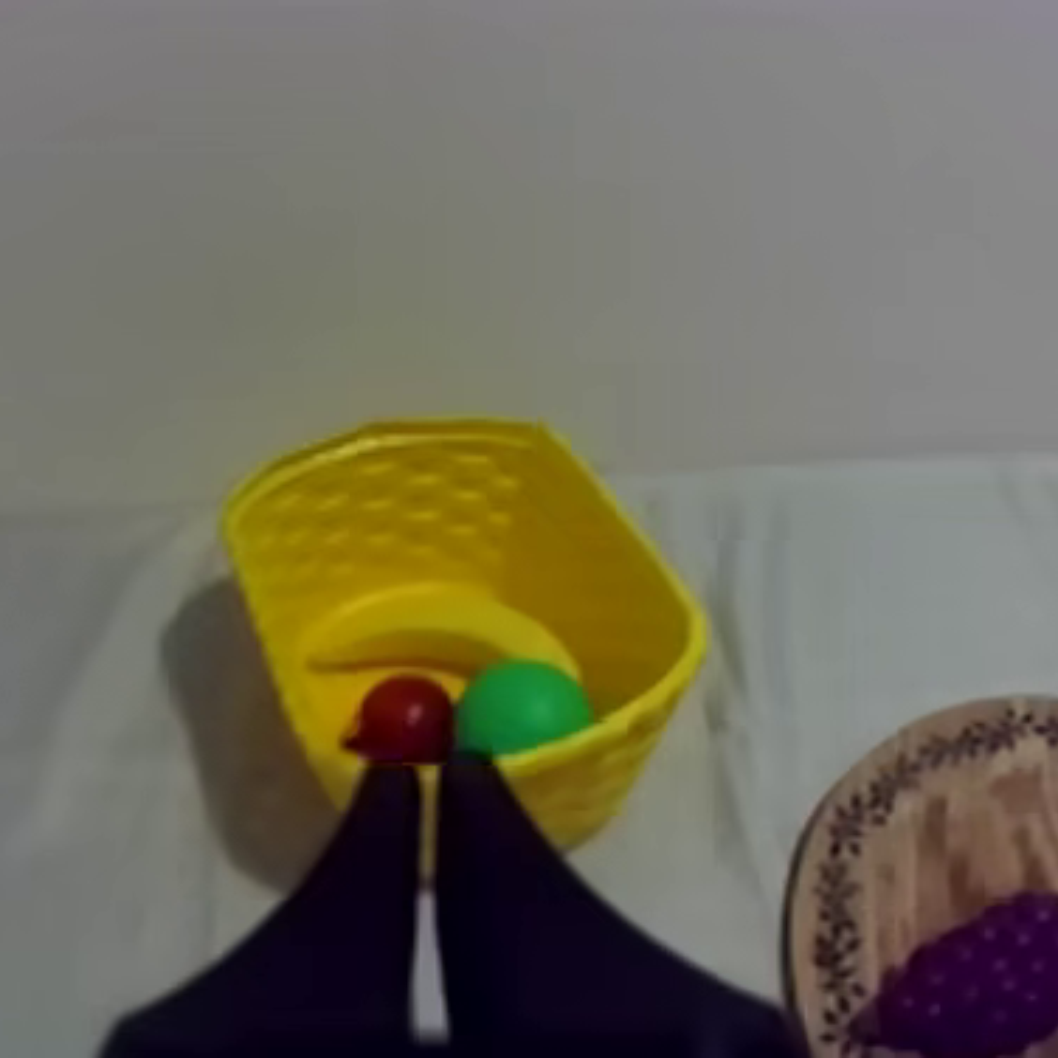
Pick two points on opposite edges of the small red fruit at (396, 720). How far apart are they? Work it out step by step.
True span ≈ 4.8 cm
Endpoints: (355, 720), (451, 720)
Span in pixels = 451 − 355 = 96 px
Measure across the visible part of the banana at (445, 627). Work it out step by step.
True span ≈ 13.2 cm
Endpoints: (317, 623), (550, 632)
Span in pixels = √((550 − 317)² + (632 − 623)²) = 233 px
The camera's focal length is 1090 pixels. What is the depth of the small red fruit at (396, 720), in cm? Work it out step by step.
Distance = focal length × true span / span in pixels = 1090 × 4.8 / 96 = 54.5 cm
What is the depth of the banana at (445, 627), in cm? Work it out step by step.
Distance = focal length × true span / span in pixels = 1090 × 13.2 / 233 = 61.8 cm
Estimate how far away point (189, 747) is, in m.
0.574
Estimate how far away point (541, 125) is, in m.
0.588
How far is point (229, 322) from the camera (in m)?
0.656
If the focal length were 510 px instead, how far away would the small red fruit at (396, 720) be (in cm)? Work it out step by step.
Distance = focal length × true span / span in pixels = 510 × 4.8 / 96 = 25.5 cm
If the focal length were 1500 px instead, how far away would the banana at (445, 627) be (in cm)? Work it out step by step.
Distance = focal length × true span / span in pixels = 1500 × 13.2 / 233 = 85.0 cm
